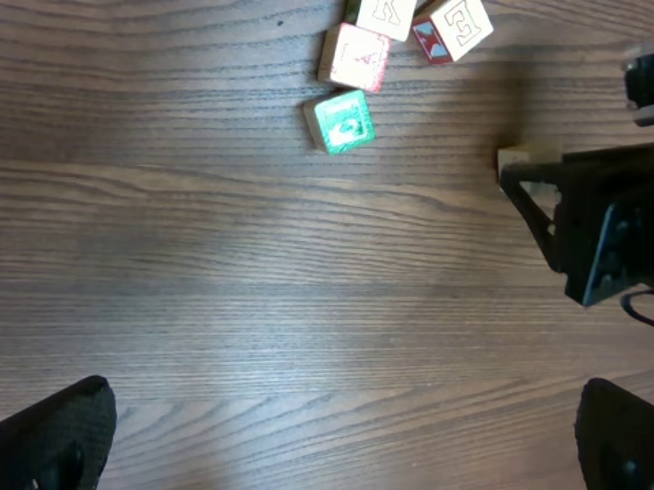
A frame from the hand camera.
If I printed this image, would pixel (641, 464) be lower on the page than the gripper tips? yes
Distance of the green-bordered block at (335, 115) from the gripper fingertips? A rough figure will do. ~7 in
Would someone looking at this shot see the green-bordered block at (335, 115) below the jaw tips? no
